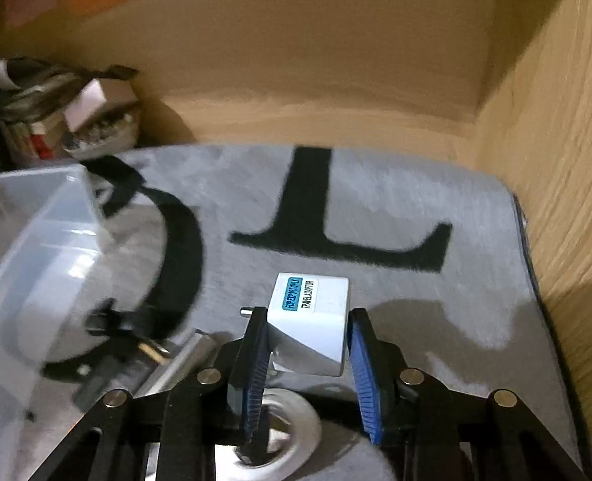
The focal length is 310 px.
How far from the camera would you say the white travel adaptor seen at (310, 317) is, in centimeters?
around 10.9 cm
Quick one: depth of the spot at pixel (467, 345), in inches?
around 6.6 in
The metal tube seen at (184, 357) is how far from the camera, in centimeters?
around 15.9 cm
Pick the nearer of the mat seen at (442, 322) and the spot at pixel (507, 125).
the mat seen at (442, 322)
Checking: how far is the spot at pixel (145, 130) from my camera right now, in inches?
around 15.1 in
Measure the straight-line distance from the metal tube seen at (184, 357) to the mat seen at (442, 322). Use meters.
around 0.160 m
